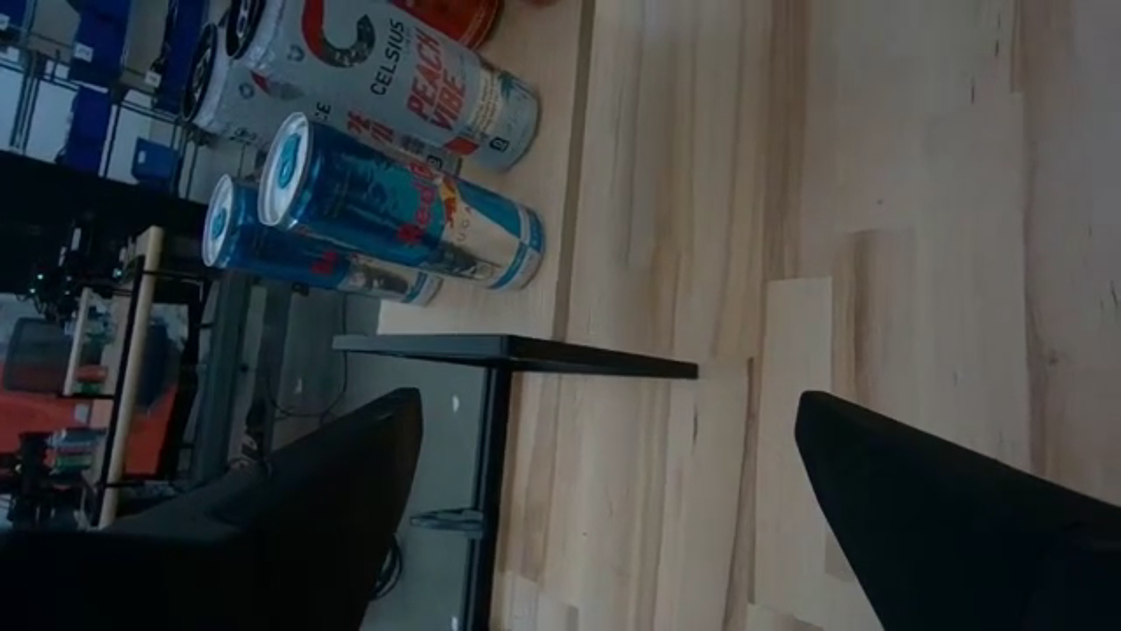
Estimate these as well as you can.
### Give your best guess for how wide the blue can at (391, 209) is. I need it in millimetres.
It measures about 48 mm.

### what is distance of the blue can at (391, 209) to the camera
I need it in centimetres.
It's roughly 25.0 cm from the lens.

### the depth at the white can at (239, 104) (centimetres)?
28.5 cm from the camera.

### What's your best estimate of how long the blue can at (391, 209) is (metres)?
0.138 m, roughly.

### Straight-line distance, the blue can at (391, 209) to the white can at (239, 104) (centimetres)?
I'd say 11.4 cm.

